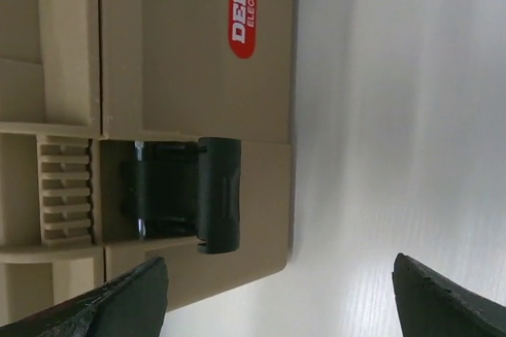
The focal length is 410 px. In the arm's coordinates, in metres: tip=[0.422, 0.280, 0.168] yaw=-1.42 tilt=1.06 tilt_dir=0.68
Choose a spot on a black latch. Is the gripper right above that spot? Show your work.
Black latch: pixel (180, 184)
Where the gripper would land: (434, 240)
Offset right in the picture ≈ -0.071 m
Offset up in the picture ≈ 0.032 m
Picture right, in the arm's axes = (cos(yaw), sin(yaw)) = (cos(-1.42), sin(-1.42)) = (0.150, -0.989)
Picture up, in the arm's axes = (-sin(yaw), cos(yaw)) = (0.989, 0.150)
Move = offset right × picture right + offset up × picture up = -0.071 × (0.150, -0.989) + 0.032 × (0.989, 0.150) = (0.021, 0.075) m
Target = tip + move = (0.422, 0.280) + (0.021, 0.075) = (0.443, 0.355) m
Length of the move = √(0.021² + 0.075²) = 0.078 m
Lined up (within 0.02 m)? 0.078 ≥ 0.02, so no
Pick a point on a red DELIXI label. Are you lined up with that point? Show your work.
Red DELIXI label: pixel (242, 30)
Where the gripper would land: (434, 240)
Offset right in the picture ≈ -0.104 m
Offset up in the picture ≈ 0.139 m
Picture right, in the arm's axes = (cos(yaw), sin(yaw)) = (cos(-1.42), sin(-1.42)) = (0.150, -0.989)
Picture up, in the arm's axes = (-sin(yaw), cos(yaw)) = (0.989, 0.150)
Move = offset right × picture right + offset up × picture up = -0.104 × (0.150, -0.989) + 0.139 × (0.989, 0.150) = (0.122, 0.124) m
Target = tip + move = (0.422, 0.280) + (0.122, 0.124) = (0.544, 0.404) m
Length of the move = √(0.122² + 0.124²) = 0.174 m
Lined up (within 0.02 m)? 0.174 ≥ 0.02, so no
